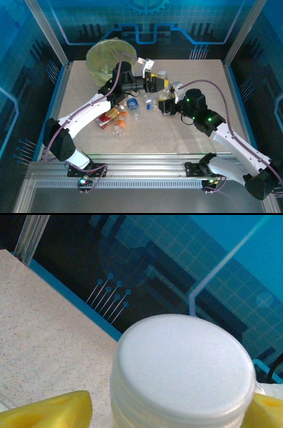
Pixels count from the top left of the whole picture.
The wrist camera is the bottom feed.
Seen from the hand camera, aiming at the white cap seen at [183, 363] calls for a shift up.
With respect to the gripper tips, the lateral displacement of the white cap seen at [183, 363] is 0.2 in to the right.
